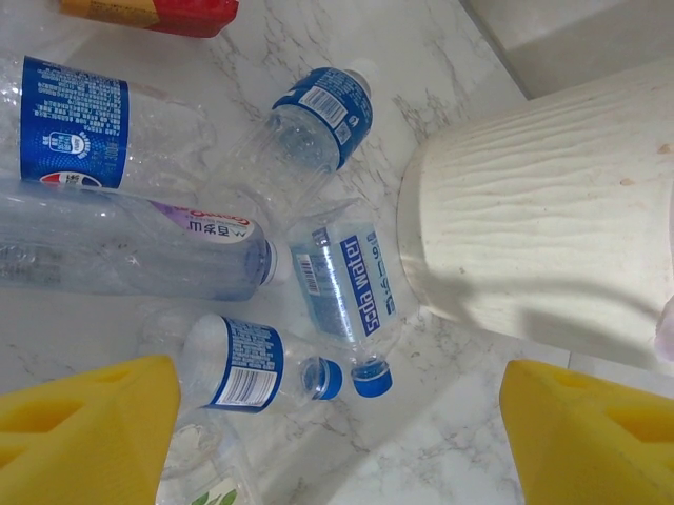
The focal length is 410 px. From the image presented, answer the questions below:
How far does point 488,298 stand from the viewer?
35.0cm

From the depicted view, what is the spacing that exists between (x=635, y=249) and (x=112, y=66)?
1.080 feet

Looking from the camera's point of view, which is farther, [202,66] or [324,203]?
[324,203]

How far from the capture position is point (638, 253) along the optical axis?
0.242 meters

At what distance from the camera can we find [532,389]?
0.269ft

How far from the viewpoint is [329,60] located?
1.143 feet

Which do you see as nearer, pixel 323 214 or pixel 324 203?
pixel 323 214

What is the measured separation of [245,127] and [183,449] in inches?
8.94

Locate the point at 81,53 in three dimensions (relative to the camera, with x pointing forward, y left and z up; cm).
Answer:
(23.1, 14.4, 11.2)

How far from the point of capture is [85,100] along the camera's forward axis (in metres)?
0.184

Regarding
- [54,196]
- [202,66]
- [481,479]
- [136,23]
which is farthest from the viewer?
[481,479]

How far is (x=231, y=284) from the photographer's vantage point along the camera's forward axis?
0.809 feet

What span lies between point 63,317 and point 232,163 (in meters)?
0.142

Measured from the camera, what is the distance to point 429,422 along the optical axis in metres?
0.450

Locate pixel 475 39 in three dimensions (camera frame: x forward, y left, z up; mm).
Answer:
(493, -169, 255)

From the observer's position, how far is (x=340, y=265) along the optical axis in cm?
28.8

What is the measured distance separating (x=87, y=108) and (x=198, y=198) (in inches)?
2.95
